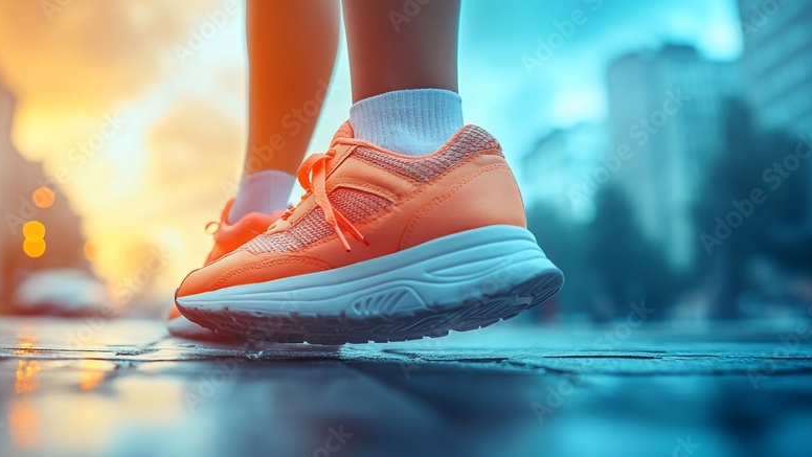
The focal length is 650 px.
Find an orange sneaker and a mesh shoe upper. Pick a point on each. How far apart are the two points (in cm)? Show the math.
Orange sneaker: pixel (382, 251), depth ≈ 44.7 cm
Mesh shoe upper: pixel (376, 210), depth ≈ 45.1 cm
Gap in the image plane ≈ 2.9 cm
Depth gap = 45.1 - 44.7 = 0.4 cm
Straight-line distance = sqrt(gap in the image plane^2 + depth gap^2) = sqrt(2.9^2 + 0.4^2) = 2.9 cm
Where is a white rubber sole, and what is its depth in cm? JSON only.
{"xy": [390, 292], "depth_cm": 42.6}
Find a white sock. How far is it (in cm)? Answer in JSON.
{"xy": [408, 119], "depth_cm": 47.5}
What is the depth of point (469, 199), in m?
0.437
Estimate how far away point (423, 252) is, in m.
0.433
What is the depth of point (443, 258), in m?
0.425
